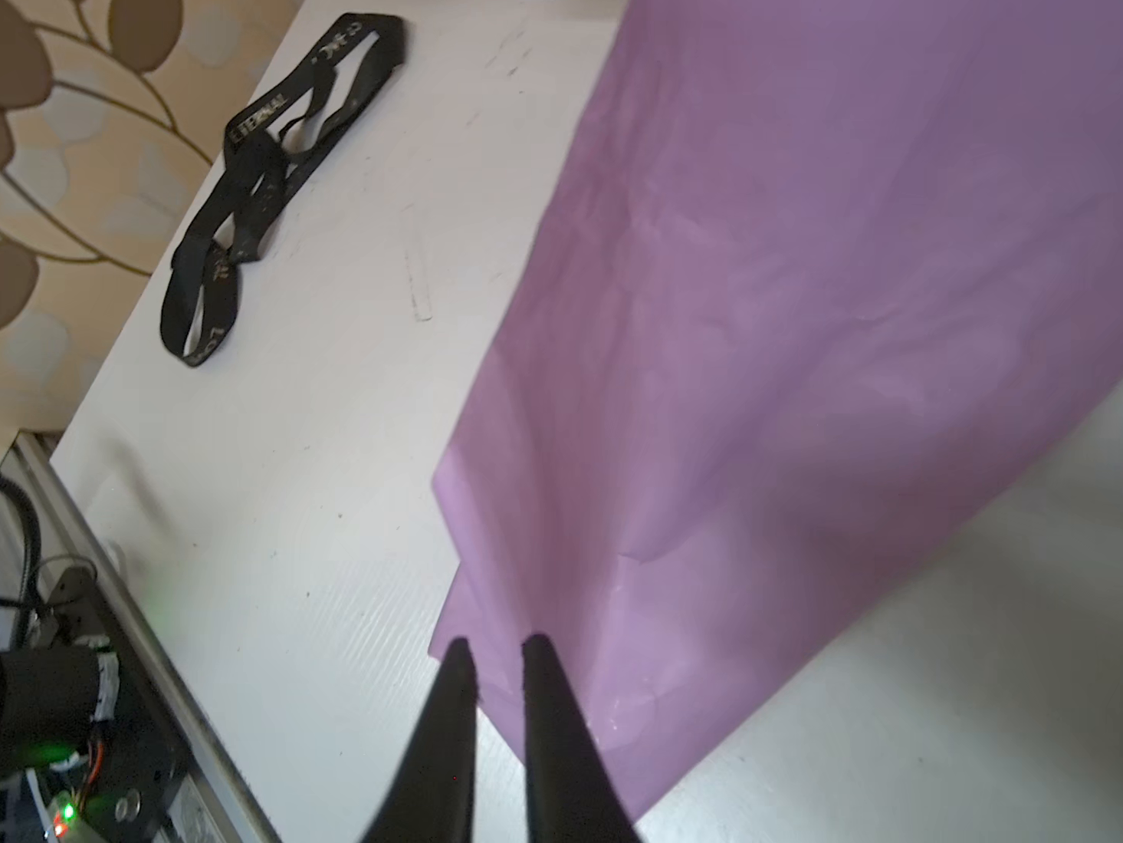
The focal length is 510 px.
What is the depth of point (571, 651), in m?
0.214
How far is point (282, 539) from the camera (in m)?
0.321
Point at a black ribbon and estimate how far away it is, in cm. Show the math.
Location: (264, 176)
Edge pixels: (160, 333), (366, 14)
Size in pixels = √((366 - 160)² + (333 - 14)²) = 380 px
Actual size ≈ 30.3 cm
Distance from the camera = focal length · actual size / size in pixels = 510 · 30.3 / 380 = 40.7 cm
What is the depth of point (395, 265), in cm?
34.8
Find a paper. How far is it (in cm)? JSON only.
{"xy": [740, 291], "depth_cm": 22.1}
